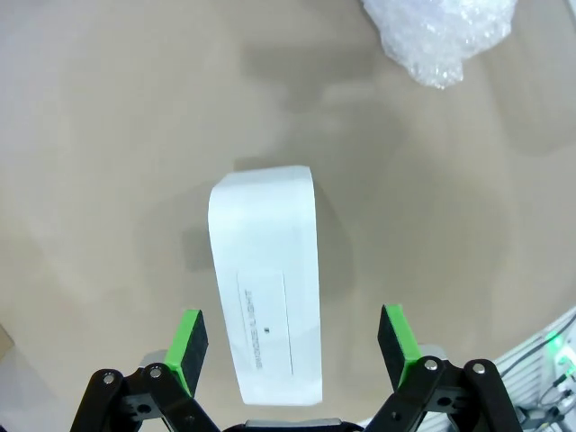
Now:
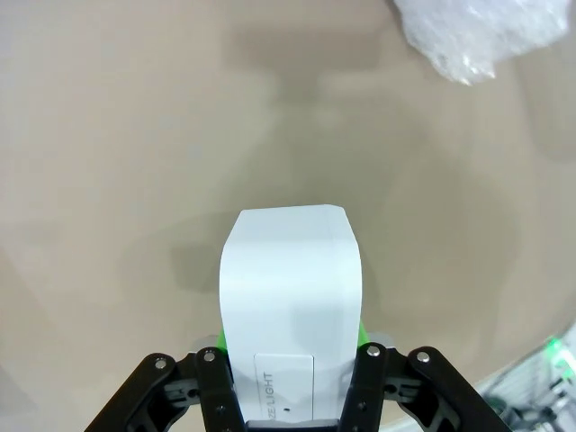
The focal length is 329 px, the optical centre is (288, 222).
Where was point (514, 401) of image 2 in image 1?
[520, 400]
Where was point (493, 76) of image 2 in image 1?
[461, 79]
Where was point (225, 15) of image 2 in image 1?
[241, 38]
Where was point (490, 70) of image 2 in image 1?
[460, 74]
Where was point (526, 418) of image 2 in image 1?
[533, 417]
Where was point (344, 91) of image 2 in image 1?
[338, 98]
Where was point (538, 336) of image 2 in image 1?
[531, 320]
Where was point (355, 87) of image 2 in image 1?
[347, 94]
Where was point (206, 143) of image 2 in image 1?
[227, 141]
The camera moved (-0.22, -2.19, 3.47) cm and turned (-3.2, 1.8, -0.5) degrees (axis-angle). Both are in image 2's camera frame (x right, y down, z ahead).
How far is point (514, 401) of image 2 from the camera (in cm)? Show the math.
In image 1: (520, 400)
Lens distortion: too large to triangulate
Estimated depth: about 47.0 cm
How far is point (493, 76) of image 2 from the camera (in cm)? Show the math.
In image 1: (461, 79)
Lens distortion: too large to triangulate
Estimated depth: about 15.0 cm
